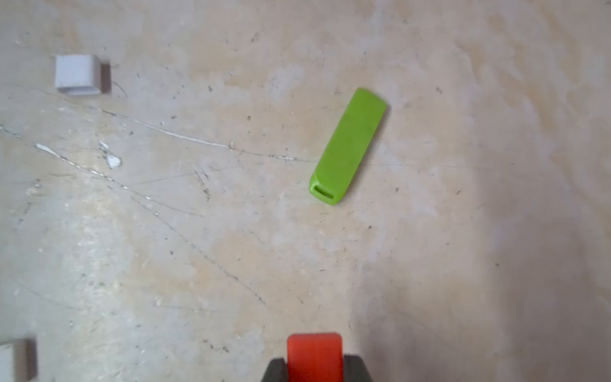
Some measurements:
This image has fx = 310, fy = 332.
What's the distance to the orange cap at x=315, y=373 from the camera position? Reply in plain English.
From the lens, the orange cap at x=315, y=373 is about 9.0 centimetres away.

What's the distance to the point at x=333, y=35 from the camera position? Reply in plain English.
From the lens, the point at x=333, y=35 is about 17.5 centimetres away.

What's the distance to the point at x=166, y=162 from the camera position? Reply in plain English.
From the lens, the point at x=166, y=162 is about 15.7 centimetres away.

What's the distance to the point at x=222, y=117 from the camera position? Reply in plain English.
From the lens, the point at x=222, y=117 is about 16.3 centimetres away.

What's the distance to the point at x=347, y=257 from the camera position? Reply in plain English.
From the lens, the point at x=347, y=257 is about 15.4 centimetres away.

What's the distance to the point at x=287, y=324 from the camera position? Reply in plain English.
From the lens, the point at x=287, y=324 is about 14.7 centimetres away.

